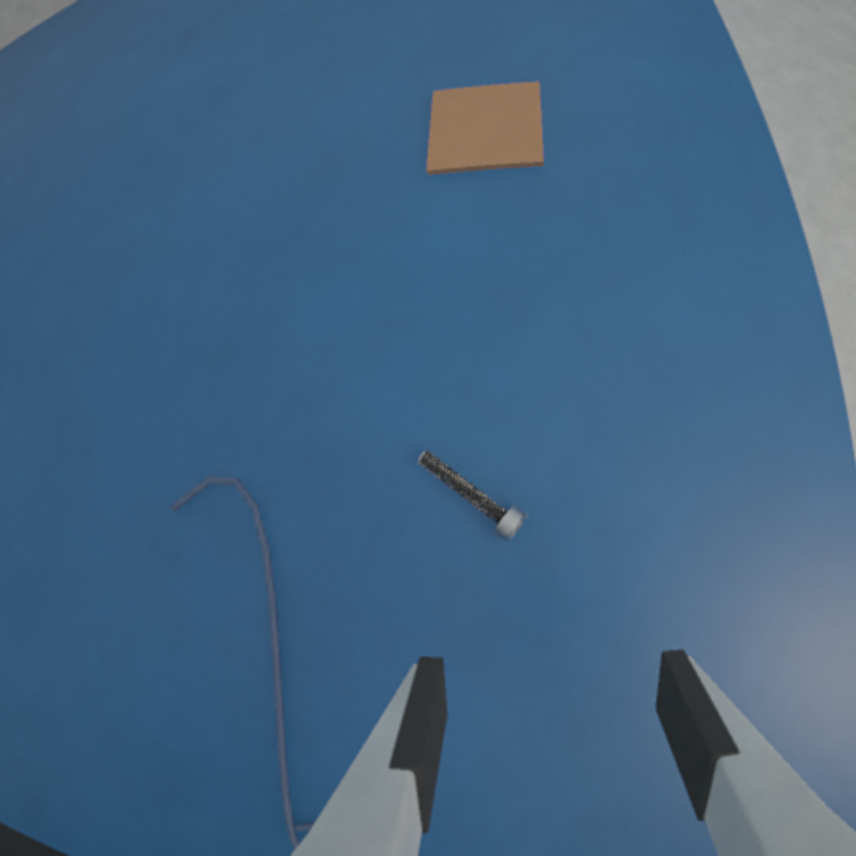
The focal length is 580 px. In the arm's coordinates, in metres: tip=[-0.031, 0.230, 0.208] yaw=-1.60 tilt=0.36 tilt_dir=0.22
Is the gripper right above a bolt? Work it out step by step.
Bolt: pixel (476, 496)
Going straight down, the gripper lands at: (559, 630)
Gap right in the image ~ -0.036 m
Gap up in the image ~ 0.059 m
Image right, in the arm's axes = (cos(yaw), sin(yaw)) = (cos(-1.60), sin(-1.60)) = (-0.029, -1.000)
Image up, in the arm's axes = (-sin(yaw), cos(yaw)) = (1.000, -0.029)
Move = gap right * image right + gap up * image up = -0.036 * (-0.029, -1.000) + 0.059 * (1.000, -0.029) = (0.060, 0.034) m
Goal = tip + move = (-0.031, 0.230) + (0.060, 0.034) = (0.029, 0.264) m
Length of the move = sqrt(0.060**2 + 0.034**2) = 0.069 m
Lined up (within 0.02 m)? 0.069 >= 0.02, so no
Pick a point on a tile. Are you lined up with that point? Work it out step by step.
Tile: pixel (485, 129)
Going straight down, the gripper lands at: (559, 630)
Gap right in the image ~ -0.033 m
Gap up in the image ~ 0.264 m
Image right, in the arm's axes = (cos(yaw), sin(yaw)) = (cos(-1.60), sin(-1.60)) = (-0.029, -1.000)
Image up, in the arm's axes = (-sin(yaw), cos(yaw)) = (1.000, -0.029)
Move = gap right * image right + gap up * image up = -0.033 * (-0.029, -1.000) + 0.264 * (1.000, -0.029) = (0.265, 0.025) m
Goal = tip + move = (-0.031, 0.230) + (0.265, 0.025) = (0.234, 0.255) m
Length of the move = sqrt(0.265**2 + 0.025**2) = 0.266 m
Lined up (within 0.02 m)? 0.266 >= 0.02, so no
